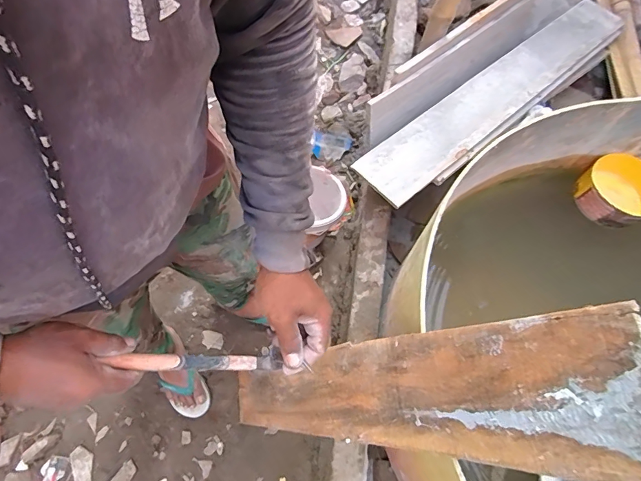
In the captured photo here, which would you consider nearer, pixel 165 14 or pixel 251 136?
pixel 165 14

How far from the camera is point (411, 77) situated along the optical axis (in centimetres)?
115.2

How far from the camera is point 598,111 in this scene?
929 millimetres

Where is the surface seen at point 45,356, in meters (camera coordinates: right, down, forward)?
(-0.263, 0.111, 0.368)

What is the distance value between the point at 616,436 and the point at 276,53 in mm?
491

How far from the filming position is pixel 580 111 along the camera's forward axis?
0.895 m

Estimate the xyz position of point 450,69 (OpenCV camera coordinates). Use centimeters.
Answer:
(40.2, -53.4, 132.4)

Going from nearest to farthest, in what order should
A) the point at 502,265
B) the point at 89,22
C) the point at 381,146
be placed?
the point at 89,22 < the point at 381,146 < the point at 502,265

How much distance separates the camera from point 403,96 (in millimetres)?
1222

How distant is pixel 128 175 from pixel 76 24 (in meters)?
0.108

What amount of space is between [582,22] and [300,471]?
1.736 meters

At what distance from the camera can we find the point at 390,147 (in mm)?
1099

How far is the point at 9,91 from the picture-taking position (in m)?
0.167

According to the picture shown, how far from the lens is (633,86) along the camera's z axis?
152.9 centimetres

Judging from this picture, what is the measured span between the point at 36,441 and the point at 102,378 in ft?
3.479

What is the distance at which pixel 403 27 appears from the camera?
141.6 centimetres

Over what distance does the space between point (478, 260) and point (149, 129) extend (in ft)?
7.846

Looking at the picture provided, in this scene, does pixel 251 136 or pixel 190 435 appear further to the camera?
pixel 190 435

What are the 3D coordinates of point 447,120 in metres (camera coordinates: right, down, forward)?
(0.349, -0.334, 1.175)

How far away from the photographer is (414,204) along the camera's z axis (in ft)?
4.308

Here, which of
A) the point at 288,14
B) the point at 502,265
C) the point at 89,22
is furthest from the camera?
the point at 502,265

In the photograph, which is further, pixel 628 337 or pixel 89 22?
pixel 628 337

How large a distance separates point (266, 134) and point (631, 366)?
41.5 centimetres
